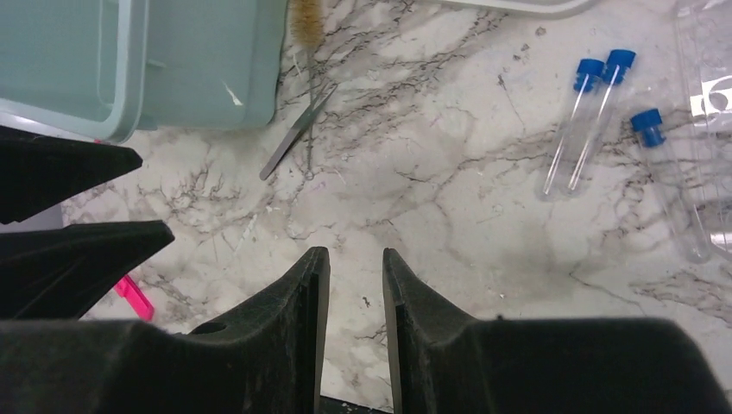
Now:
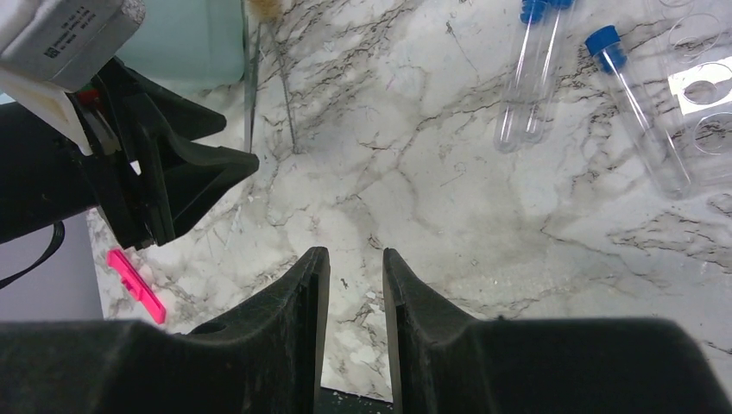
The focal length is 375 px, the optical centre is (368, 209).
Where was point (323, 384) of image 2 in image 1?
[330, 393]
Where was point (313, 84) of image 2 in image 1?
[352, 108]
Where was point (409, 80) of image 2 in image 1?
[455, 121]
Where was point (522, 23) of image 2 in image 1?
[574, 90]
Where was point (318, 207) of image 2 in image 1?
[346, 227]
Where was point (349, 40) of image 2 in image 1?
[396, 72]
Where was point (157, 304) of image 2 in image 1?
[145, 302]
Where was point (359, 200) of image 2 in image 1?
[390, 225]
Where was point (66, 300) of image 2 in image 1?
hidden
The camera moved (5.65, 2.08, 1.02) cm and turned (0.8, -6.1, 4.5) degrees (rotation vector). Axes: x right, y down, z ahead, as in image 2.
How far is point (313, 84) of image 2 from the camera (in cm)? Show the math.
Match in image 1: (352, 108)
Lens distortion: small
With the camera's turn undone = (352, 108) rotated by (-0.8, 6.1, -4.5) degrees = (384, 114)
Disparity in x = 384 − 313 = 71 px
Pixels from centre = 384 − 368 = 16 px
Depth = (focal length × move right − pixels from centre × move ahead) / disparity = (375 × 5.65 − 16 × 1.02) / 71 = (2118.75 − 16.32) / 71 = 2102.43 / 71 = 29.6 cm
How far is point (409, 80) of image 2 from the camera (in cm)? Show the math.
Match in image 1: (455, 121)
Lens distortion: small
With the camera's turn undone = (455, 121) rotated by (-0.8, 6.1, -4.5) degrees = (491, 116)
Disparity in x = 491 − 409 = 82 px
Pixels from centre = 491 − 368 = 123 px
Depth = (focal length × move right − pixels from centre × move ahead) / disparity = (375 × 5.65 − 123 × 1.02) / 82 = (2118.75 − 125.46) / 82 = 1993.29 / 82 = 24.3 cm
